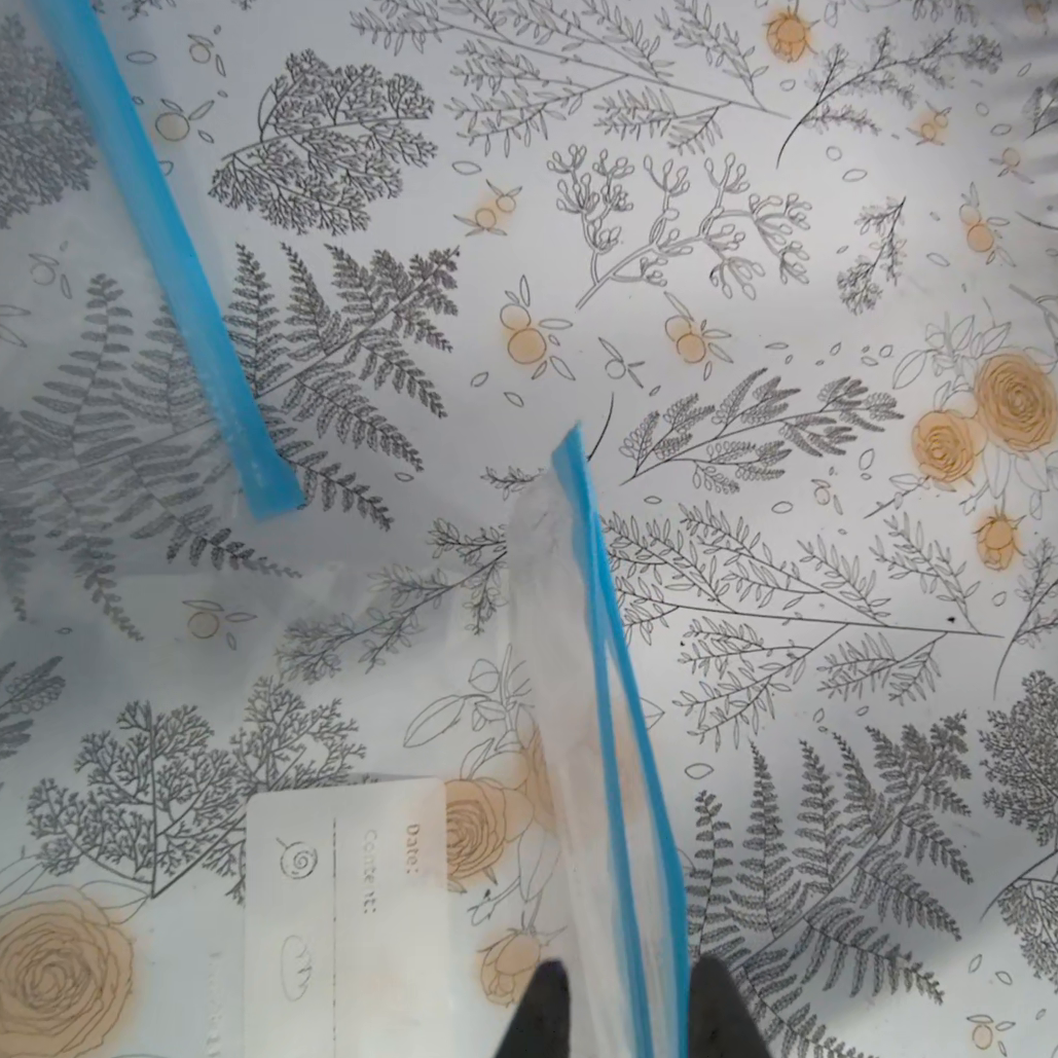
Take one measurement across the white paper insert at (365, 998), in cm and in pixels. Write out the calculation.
True span ~ 5.3 cm
Edge pixels: (244, 998), (449, 998)
Span in pixels = 449 - 244 = 205 px
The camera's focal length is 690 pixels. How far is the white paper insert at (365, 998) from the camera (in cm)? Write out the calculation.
Distance = focal length * true span / span in pixels = 690 * 5.3 / 205 = 17.8 cm
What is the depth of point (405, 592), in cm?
20.7
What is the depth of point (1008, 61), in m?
0.30
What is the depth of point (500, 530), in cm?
21.7
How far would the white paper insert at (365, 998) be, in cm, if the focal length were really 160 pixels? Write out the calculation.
Distance = focal length * true span / span in pixels = 160 * 5.3 / 205 = 4.1 cm
